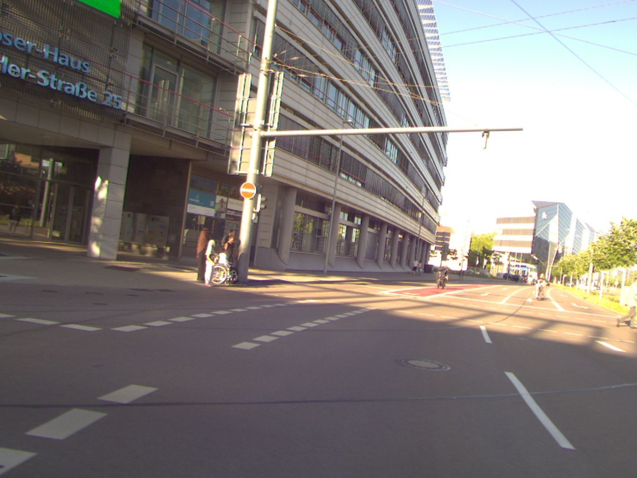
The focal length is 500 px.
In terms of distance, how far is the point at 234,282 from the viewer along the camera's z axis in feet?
56.0

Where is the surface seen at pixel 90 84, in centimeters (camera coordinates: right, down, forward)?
(-692, -455, 1662)

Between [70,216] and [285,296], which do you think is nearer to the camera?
[285,296]

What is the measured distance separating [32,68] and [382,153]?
25.5 metres

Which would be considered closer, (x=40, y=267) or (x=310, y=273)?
(x=40, y=267)

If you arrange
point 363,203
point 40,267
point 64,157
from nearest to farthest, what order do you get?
point 40,267 → point 64,157 → point 363,203

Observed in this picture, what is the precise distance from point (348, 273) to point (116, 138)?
15.1 m

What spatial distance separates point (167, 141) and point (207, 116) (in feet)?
8.33

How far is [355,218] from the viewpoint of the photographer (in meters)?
37.7

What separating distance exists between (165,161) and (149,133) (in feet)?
10.8

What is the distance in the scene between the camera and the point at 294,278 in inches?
856

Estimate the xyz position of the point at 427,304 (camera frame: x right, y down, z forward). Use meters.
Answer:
(3.69, 2.13, 16.50)

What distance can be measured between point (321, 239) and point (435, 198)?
44.4 metres

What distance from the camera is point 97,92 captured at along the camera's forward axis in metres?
16.9

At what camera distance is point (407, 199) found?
161 feet

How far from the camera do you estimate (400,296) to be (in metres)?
18.5

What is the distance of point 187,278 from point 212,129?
8.75 m

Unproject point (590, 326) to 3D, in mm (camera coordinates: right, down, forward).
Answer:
(8805, 2712, 15171)

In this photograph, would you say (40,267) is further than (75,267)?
No

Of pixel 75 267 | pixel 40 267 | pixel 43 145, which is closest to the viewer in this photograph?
pixel 40 267

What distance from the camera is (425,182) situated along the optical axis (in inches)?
2370

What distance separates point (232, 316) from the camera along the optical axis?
907 cm

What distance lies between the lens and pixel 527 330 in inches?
473
